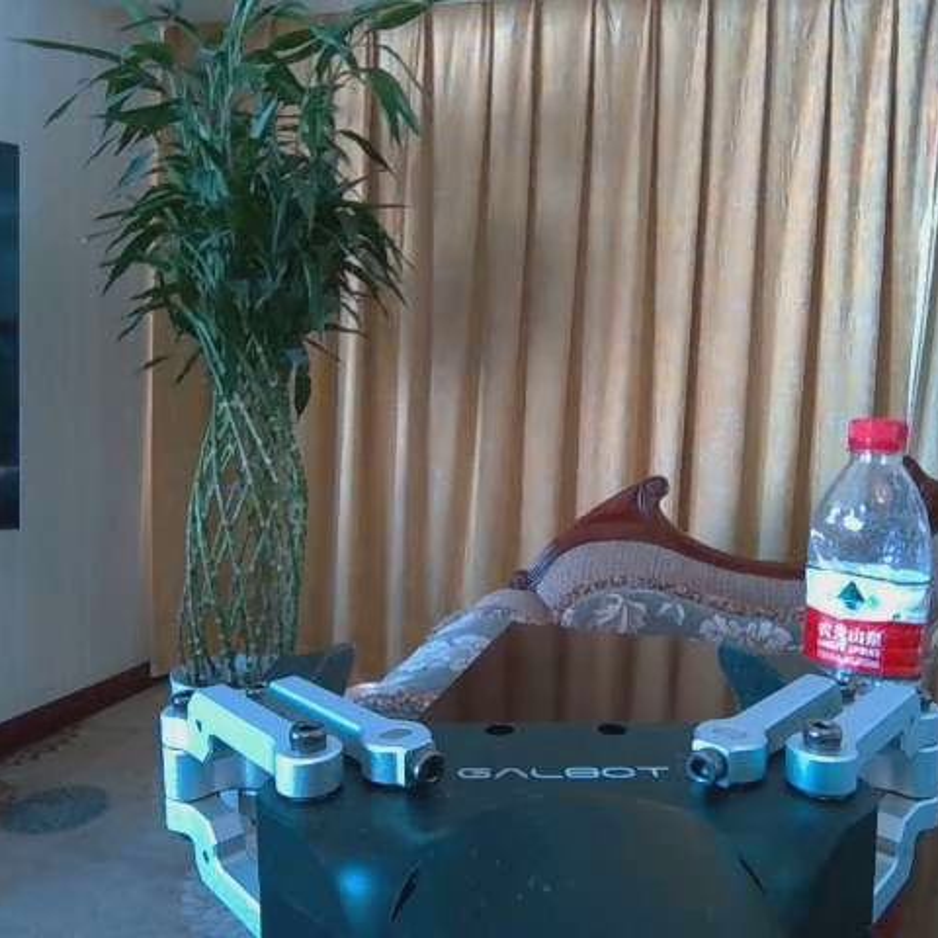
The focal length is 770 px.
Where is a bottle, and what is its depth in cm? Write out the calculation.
Position in the image: (868, 571)
Edges: (865, 675), (873, 420)
Size in pixels = √((873 − 865)² + (675 − 420)²) = 255 px
Actual size ≈ 14.6 cm
Depth = focal length × actual size / size in pixels = 770 × 14.6 / 255 = 44.1 cm
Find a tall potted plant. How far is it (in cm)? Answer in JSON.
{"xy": [247, 219], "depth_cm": 180.4}
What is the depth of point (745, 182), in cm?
229.6
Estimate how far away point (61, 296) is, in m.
2.352
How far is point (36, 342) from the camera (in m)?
2.276
